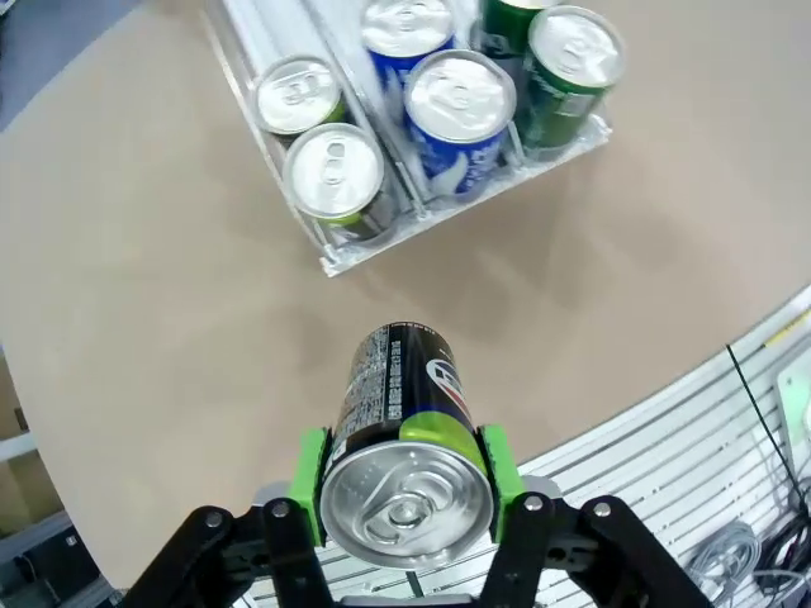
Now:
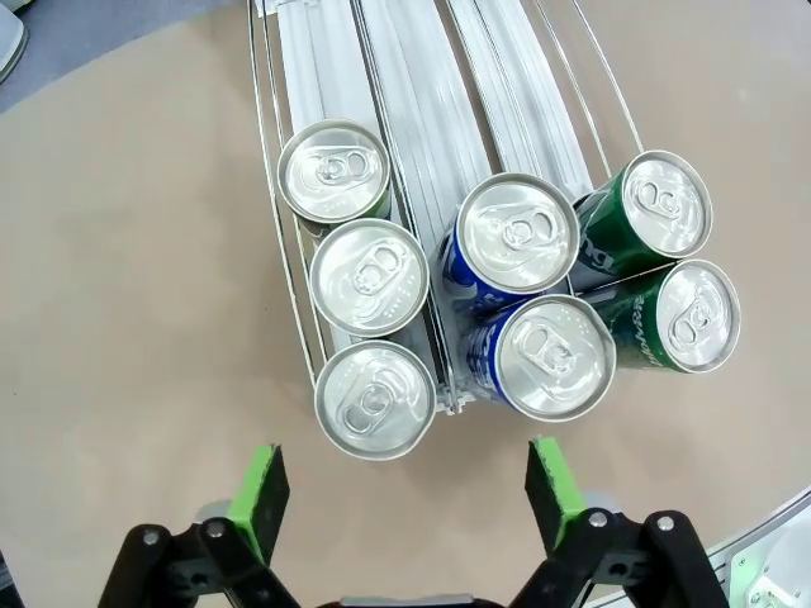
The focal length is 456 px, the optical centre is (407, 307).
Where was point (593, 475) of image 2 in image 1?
[584, 268]
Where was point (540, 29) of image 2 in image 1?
out of view
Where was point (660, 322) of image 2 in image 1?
[545, 58]
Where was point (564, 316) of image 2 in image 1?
[458, 64]
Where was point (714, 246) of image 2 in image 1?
[642, 50]
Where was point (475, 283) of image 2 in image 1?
[387, 67]
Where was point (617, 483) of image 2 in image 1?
[611, 273]
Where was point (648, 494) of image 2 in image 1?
[647, 282]
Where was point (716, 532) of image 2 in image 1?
[735, 319]
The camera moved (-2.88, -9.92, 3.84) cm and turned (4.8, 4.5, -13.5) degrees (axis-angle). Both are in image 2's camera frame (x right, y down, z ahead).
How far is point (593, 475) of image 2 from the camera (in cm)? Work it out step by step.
Same point in image 1: (584, 268)
Lens distortion: too large to triangulate
Depth by eye ≈ 31.0 cm
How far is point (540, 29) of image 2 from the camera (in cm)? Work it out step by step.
Same point in image 1: out of view, so can't triangulate
Depth by eye ≈ 33.6 cm
